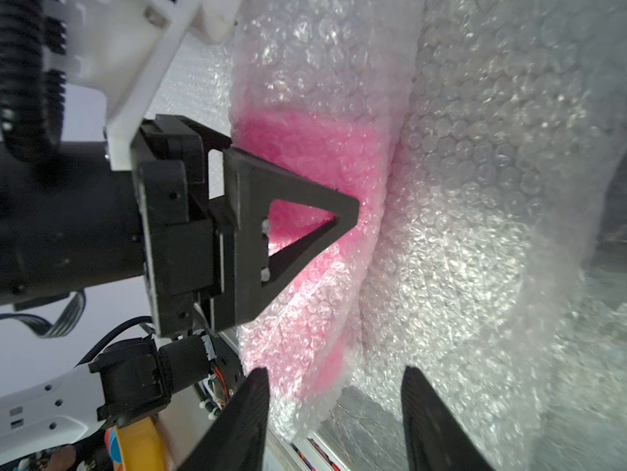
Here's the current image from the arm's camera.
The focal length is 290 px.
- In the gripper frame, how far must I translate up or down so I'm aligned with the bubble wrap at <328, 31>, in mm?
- Up by 99 millimeters.
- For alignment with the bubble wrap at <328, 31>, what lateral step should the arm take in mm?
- Left by 3 millimeters.
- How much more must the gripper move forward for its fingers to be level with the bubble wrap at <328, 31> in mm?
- 79 millimeters.
